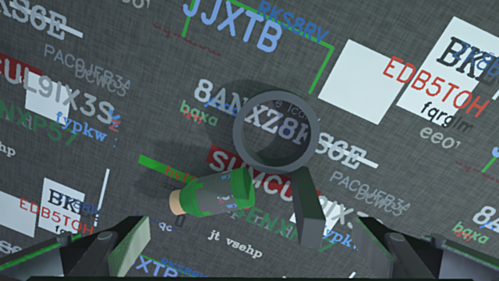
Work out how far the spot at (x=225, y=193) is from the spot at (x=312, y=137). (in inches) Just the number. 4.4
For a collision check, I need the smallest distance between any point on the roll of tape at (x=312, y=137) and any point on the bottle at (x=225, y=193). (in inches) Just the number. 0.3
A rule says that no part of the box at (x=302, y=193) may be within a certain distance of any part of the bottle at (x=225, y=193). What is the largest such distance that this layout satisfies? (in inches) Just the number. 1.8
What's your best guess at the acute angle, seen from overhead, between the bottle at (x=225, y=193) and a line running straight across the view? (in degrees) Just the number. 17
